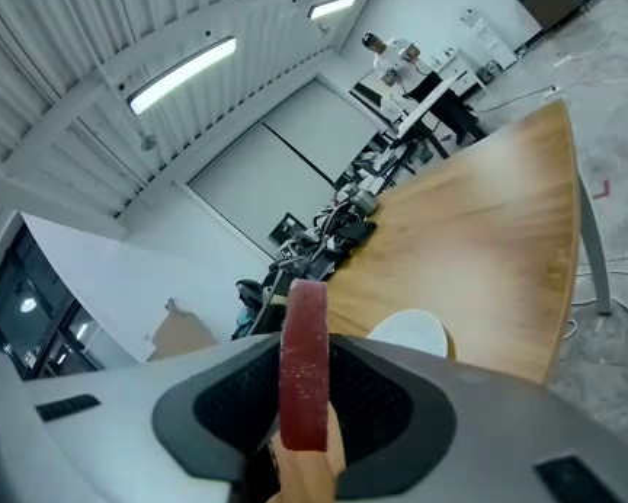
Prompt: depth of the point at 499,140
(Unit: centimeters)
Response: about 37.0 centimeters

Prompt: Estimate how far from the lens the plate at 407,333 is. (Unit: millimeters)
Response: about 291 millimeters

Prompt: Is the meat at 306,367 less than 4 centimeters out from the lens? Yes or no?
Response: no

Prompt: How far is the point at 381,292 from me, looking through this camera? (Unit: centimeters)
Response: about 42.8 centimeters

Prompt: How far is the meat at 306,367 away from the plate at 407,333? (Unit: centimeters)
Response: about 25.2 centimeters

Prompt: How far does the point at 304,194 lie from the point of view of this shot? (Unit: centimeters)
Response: about 364.2 centimeters

